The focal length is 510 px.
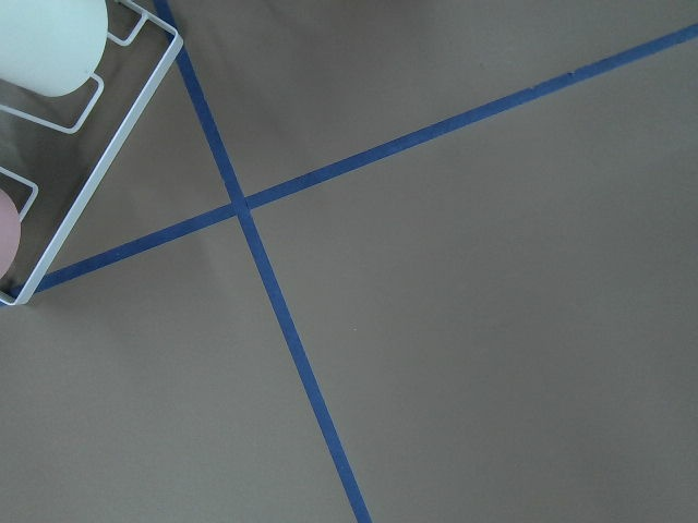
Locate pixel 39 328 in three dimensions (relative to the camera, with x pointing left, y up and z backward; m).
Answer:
(0.228, -0.047, -0.373)

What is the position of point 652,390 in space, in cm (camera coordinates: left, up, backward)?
(-23.2, -9.6, -38.7)

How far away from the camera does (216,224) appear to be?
0.377 m

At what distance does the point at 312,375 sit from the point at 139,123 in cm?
22.7

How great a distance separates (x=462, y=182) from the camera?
38.2 centimetres

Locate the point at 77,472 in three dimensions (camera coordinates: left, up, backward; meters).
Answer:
(0.200, -0.153, -0.373)

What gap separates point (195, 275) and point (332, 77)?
0.179 m

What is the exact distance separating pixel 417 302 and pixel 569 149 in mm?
164

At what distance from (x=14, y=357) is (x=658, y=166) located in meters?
0.504

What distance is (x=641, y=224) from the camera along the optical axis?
0.386 metres

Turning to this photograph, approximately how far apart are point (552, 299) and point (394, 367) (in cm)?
13.1

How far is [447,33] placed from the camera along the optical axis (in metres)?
0.382

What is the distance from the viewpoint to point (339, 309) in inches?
14.94

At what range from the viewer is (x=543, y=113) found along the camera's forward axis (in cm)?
38.4

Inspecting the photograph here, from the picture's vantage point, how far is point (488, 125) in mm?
383

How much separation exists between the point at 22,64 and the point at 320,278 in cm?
22.1

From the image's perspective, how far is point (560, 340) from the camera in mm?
384

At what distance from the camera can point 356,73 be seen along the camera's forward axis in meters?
0.380
